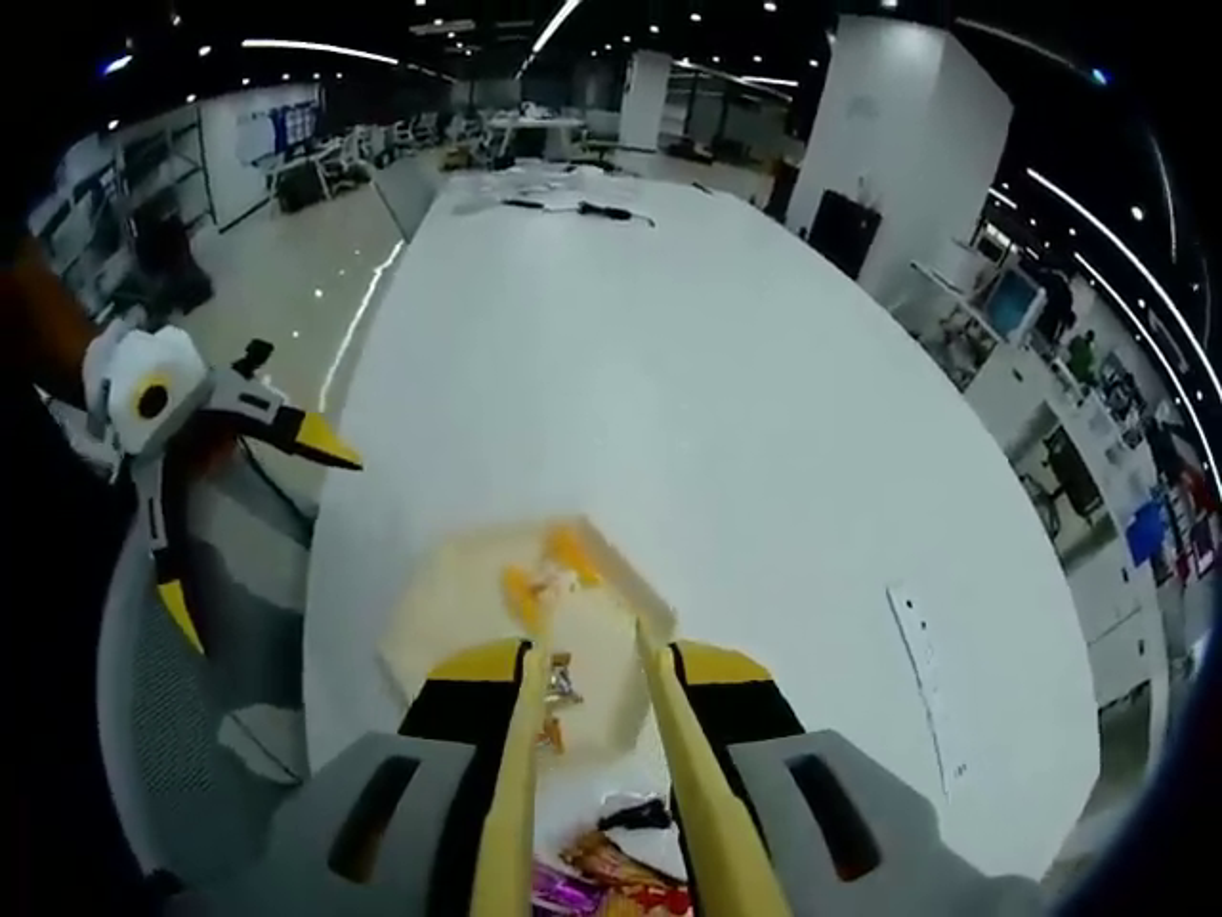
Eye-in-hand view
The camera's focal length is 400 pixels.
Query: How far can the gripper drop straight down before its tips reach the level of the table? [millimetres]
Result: 190mm
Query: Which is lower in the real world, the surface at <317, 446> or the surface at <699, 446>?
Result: the surface at <699, 446>
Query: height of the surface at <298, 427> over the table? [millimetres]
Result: 161mm
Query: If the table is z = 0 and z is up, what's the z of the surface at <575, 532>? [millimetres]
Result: 26mm
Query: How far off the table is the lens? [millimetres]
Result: 323mm
